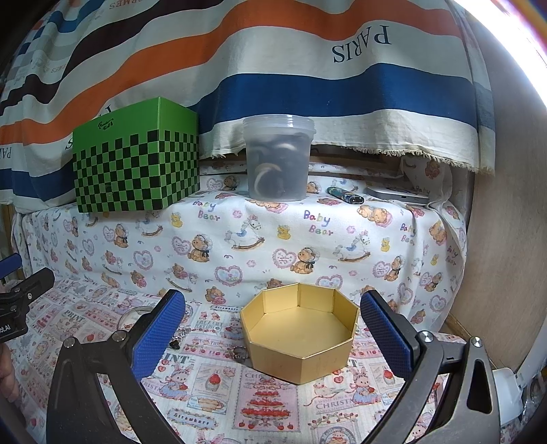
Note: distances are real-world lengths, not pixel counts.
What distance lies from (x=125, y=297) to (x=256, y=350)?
0.768 feet

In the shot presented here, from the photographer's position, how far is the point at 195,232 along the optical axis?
24.5 centimetres

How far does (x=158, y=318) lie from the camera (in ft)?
0.248

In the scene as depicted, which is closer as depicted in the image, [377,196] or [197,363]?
[197,363]

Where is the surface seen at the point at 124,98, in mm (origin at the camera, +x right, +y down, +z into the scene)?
(-250, -222, 233)

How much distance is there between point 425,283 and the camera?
0.858 feet

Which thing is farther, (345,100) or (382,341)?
(345,100)

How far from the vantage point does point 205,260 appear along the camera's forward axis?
25.6 centimetres

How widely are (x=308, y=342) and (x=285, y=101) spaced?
319 mm

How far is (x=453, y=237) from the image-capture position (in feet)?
0.714

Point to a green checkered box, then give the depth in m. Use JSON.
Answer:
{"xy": [136, 160], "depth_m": 0.194}

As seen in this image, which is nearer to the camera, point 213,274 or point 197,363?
point 197,363

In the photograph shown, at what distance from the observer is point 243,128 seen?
235mm

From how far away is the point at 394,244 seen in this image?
24.2 centimetres

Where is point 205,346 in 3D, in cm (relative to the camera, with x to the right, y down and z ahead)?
(-7.5, 13.0, 19.9)

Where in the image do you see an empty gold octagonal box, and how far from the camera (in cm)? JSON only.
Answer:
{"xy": [301, 336], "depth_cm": 21.6}

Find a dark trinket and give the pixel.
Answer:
(176, 342)

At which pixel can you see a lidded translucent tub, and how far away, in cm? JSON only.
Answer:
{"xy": [277, 158], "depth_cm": 23.4}

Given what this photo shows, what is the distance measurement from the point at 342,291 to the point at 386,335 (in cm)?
20.4

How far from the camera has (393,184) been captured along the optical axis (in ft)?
1.044

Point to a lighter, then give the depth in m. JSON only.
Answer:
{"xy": [344, 195], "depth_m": 0.264}

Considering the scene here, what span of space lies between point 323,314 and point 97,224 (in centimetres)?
36.2
